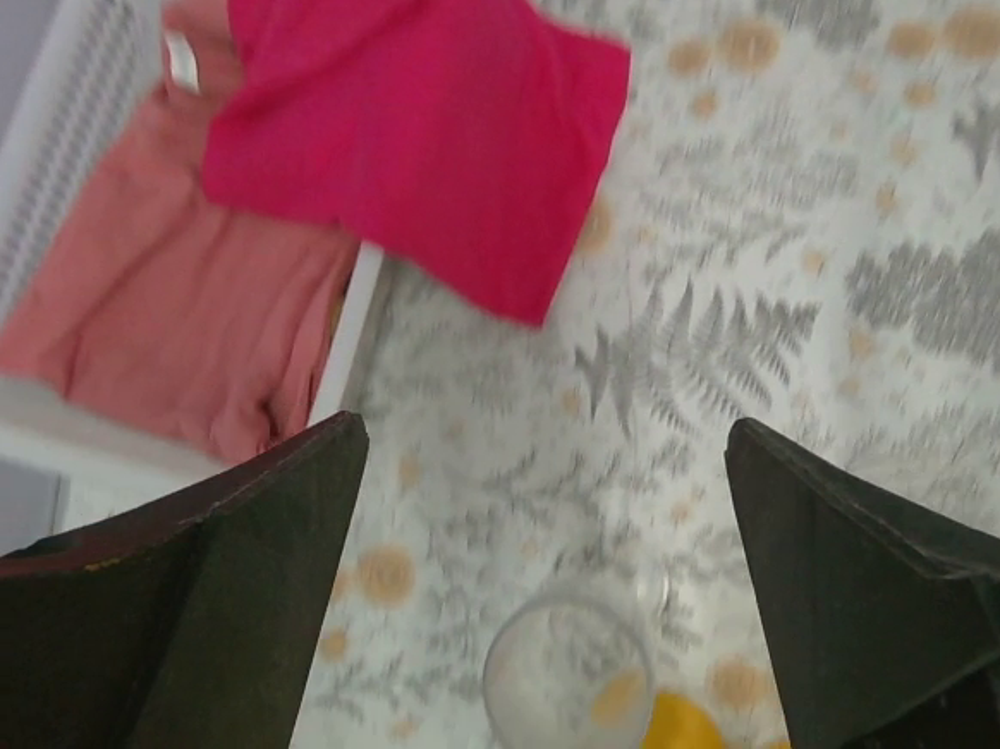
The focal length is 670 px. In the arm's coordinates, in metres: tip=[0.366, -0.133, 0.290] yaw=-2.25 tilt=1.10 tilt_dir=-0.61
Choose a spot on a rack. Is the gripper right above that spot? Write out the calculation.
Rack: pixel (353, 337)
Spot straight below the gripper: (600, 473)
Error right in the image ≈ -0.125 m
Error up in the image ≈ 0.067 m
Image right, in the arm's axes = (cos(yaw), sin(yaw)) = (cos(-2.25), sin(-2.25)) = (-0.628, -0.778)
Image up, in the arm's axes = (-sin(yaw), cos(yaw)) = (0.778, -0.628)
Move = error right × image right + error up × image up = -0.125 × (-0.628, -0.778) + 0.067 × (0.778, -0.628) = (0.131, 0.055) m
Target = tip + move = (0.366, -0.133) + (0.131, 0.055) = (0.497, -0.078) m
Length of the move = √(0.131² + 0.055²) = 0.142 m
Lined up (within 0.02 m)? 0.142 ≥ 0.02, so no
